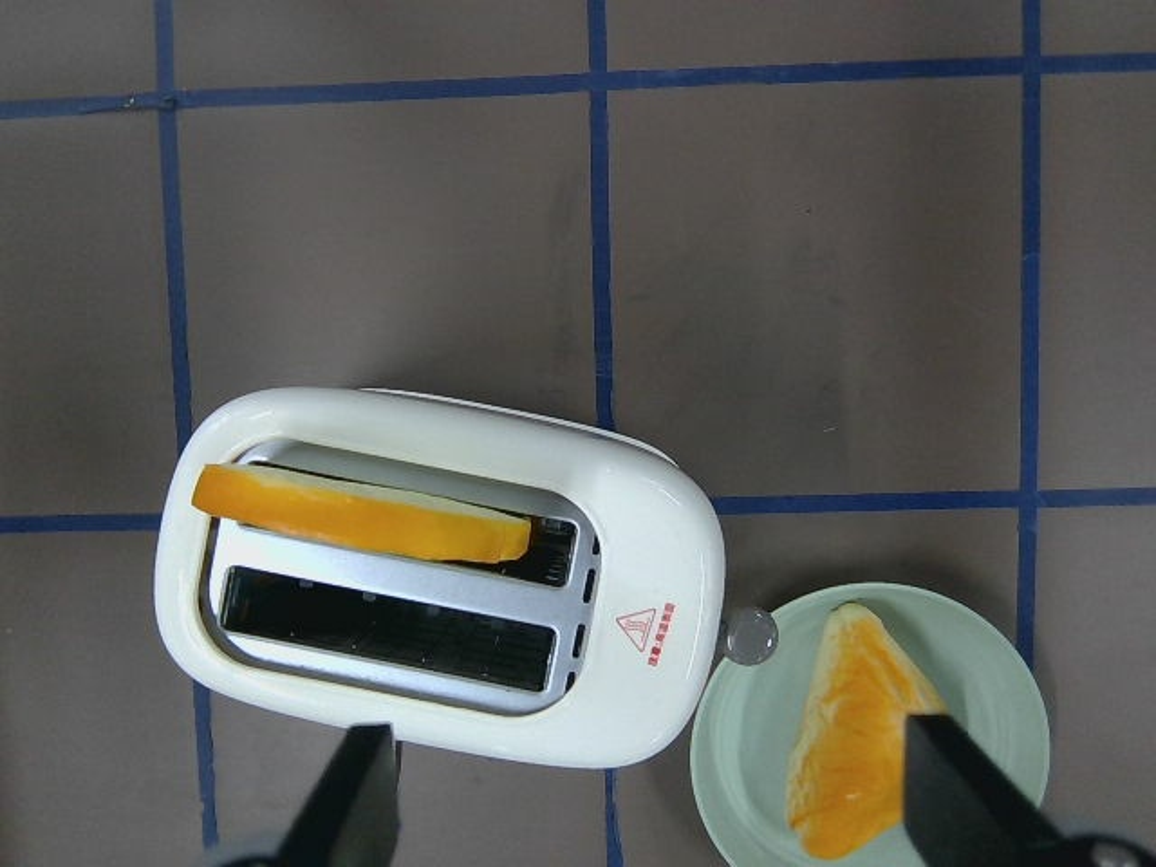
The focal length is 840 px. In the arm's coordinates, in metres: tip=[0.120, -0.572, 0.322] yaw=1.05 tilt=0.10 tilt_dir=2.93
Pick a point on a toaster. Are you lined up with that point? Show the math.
Toaster: pixel (633, 524)
Where the gripper would land: (626, 576)
Error right in the picture ≈ 0.002 m
Error up in the picture ≈ 0.020 m
Picture right, in the arm's axes = (cos(yaw), sin(yaw)) = (cos(1.05), sin(1.05)) = (0.498, 0.867)
Picture up, in the arm's axes = (-sin(yaw), cos(yaw)) = (-0.867, 0.498)
Move = error right * picture right + error up * picture up = 0.002 * (0.498, 0.867) + 0.020 * (-0.867, 0.498) = (-0.016, 0.012) m
Goal = tip + move = (0.120, -0.572) + (-0.016, 0.012) = (0.104, -0.560) m
Distance to move = sqrt((-0.016)^2 + 0.012^2) = 0.02000 m
Lined up (within 0.02 m)? 0.02000 >= 0.02, so no
